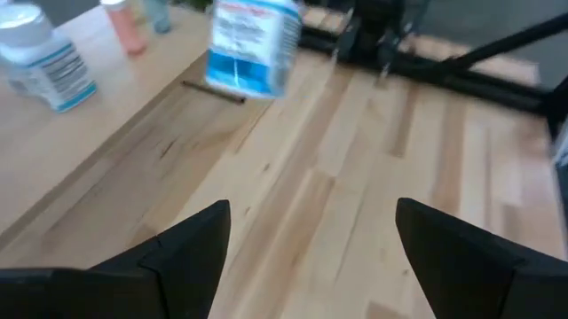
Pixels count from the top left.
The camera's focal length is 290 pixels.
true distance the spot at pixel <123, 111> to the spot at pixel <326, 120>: 32 cm.
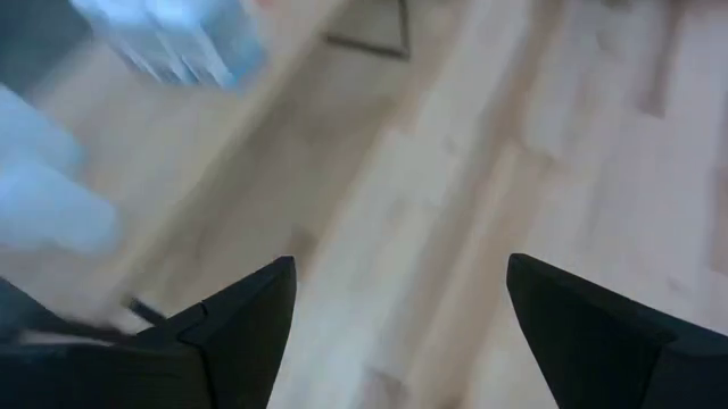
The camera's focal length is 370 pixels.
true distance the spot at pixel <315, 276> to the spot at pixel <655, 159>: 35 cm.
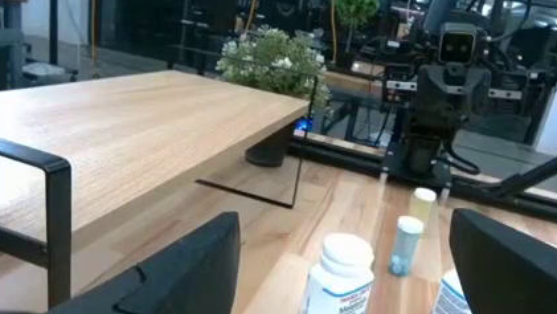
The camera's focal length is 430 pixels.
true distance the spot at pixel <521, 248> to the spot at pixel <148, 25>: 469 cm.
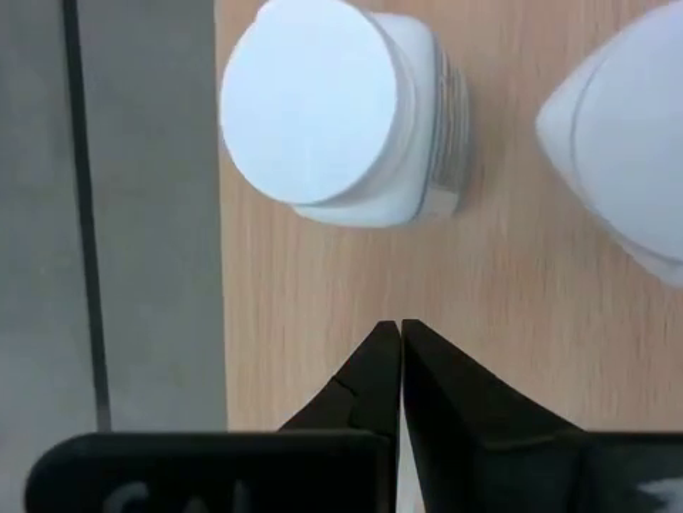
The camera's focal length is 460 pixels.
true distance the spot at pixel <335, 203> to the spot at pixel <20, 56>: 201 cm.
